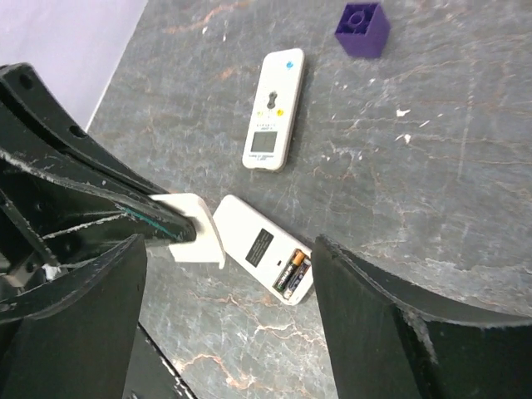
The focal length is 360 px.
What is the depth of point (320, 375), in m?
0.31
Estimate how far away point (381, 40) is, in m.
0.33
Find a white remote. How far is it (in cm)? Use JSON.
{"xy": [272, 120], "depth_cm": 37.3}
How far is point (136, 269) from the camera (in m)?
0.13
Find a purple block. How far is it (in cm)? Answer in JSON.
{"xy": [362, 29], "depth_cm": 31.6}
